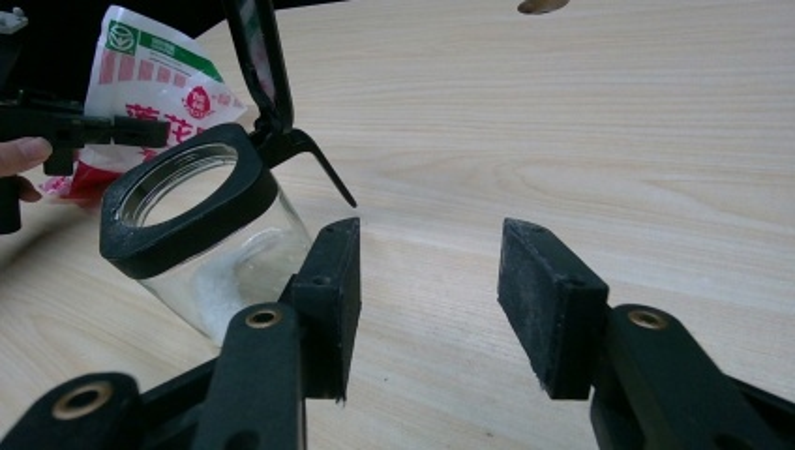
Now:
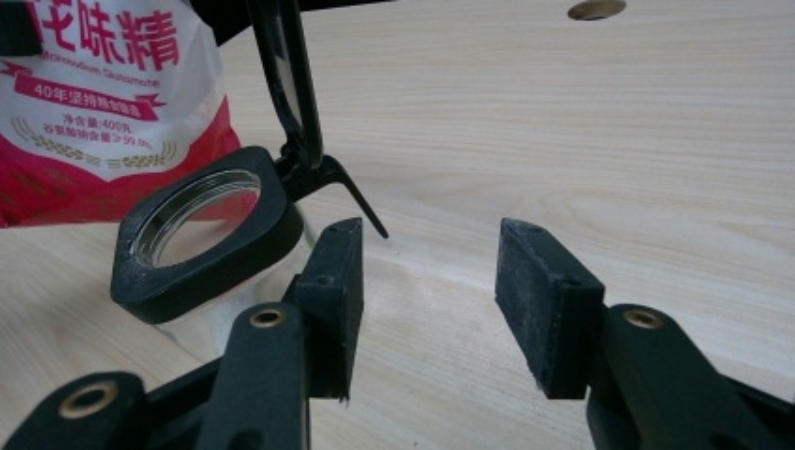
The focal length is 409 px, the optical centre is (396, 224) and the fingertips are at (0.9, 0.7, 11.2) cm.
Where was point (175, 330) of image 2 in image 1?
[160, 286]
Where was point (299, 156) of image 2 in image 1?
[272, 126]
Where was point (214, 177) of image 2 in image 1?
[194, 150]
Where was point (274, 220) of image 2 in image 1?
[250, 181]
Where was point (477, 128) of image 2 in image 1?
[436, 111]
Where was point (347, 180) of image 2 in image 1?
[317, 151]
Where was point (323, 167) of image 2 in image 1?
[294, 137]
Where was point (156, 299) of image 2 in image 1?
[144, 252]
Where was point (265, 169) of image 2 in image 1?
[240, 142]
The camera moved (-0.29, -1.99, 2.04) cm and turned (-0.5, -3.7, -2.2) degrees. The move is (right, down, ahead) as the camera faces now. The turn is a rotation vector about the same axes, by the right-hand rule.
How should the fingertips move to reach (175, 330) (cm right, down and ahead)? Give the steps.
Same point in image 1: (160, 286)
Lens distortion: small
Corrected for the turn = (160, 286) rotated by (0.5, 3.7, 2.2) degrees = (192, 272)
Disparity in y = 272 - 330 = -58 px
Pixels from centre = 272 - 224 = 48 px
Depth = (focal length * move down - pixels from centre * move ahead) / disparity = (409 * (-1.99) - 48 * 2.04) / (-58) = (-813.91 - 97.92) / (-58) = -911.83 / (-58) = 15.7 cm
Right of the camera = (x - centre x) * depth / focal length = (175 - 396) * 15.7 / 409 = -8.5 cm
Down from the camera = (y - centre y) * depth / focal length = (330 - 224) * 15.7 / 409 = 4.1 cm
From the fingertips = (right, down, depth) - fingertips = (-8.5, 4.1, 15.7) - (0.9, 0.7, 11.2) = (-9.4, 3.4, 4.5) cm
Between the fingers? no
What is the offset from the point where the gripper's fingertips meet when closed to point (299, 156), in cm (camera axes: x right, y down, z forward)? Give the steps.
Same point in image 1: (272, 126)
Lens distortion: small
Corrected for the turn = (272, 126) rotated by (0.5, 3.7, 2.2) degrees = (304, 120)
Disparity in y = 120 - 156 = -36 px
Pixels from centre = 120 - 224 = -104 px
Depth = (focal length * move down - pixels from centre * move ahead) / disparity = (409 * (-1.99) - (-104) * 2.04) / (-36) = (-813.91 - (-212.16)) / (-36) = -601.75 / (-36) = 16.7 cm
Right of the camera = (x - centre x) * depth / focal length = (299 - 396) * 16.7 / 409 = -4.0 cm
Down from the camera = (y - centre y) * depth / focal length = (156 - 224) * 16.7 / 409 = -2.8 cm
From the fingertips = (right, down, depth) - fingertips = (-4.0, -2.8, 16.7) - (0.9, 0.7, 11.2) = (-4.9, -3.5, 5.5) cm
Between the fingers? no
